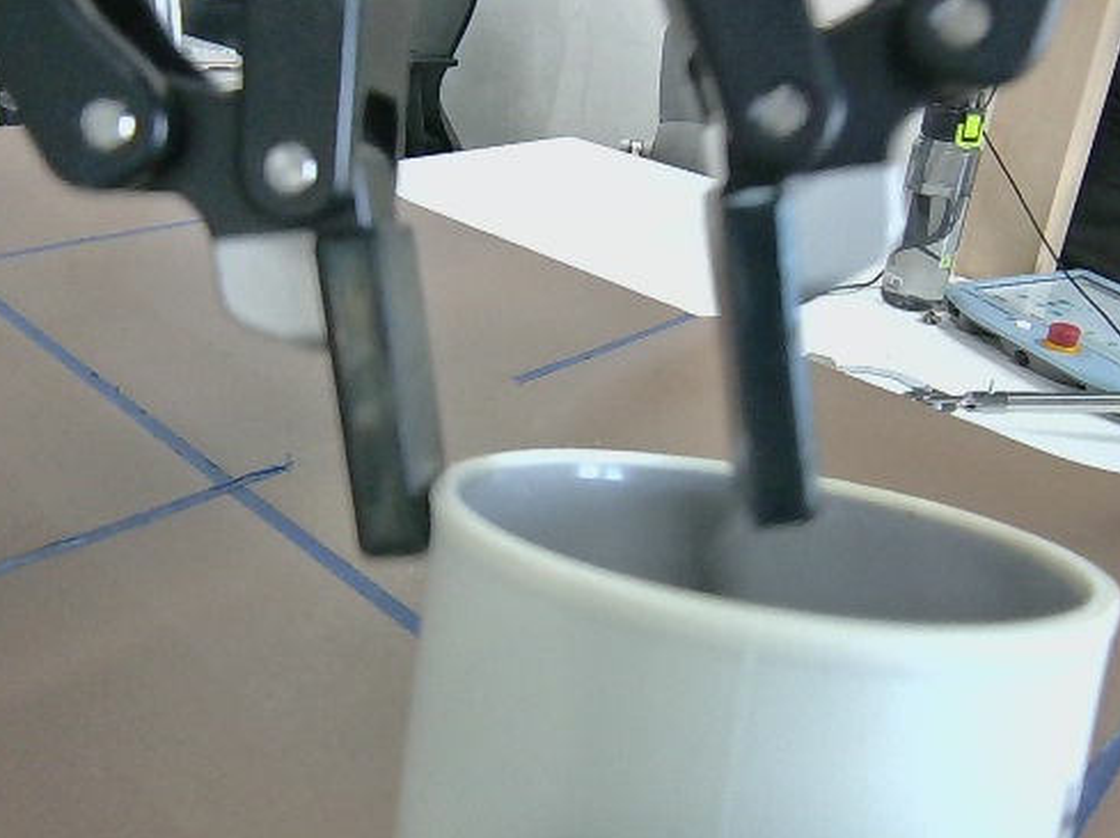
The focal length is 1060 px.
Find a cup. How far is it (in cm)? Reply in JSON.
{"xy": [704, 731], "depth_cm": 9.5}
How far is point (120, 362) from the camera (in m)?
0.68
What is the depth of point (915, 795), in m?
0.10
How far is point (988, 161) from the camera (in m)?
1.24
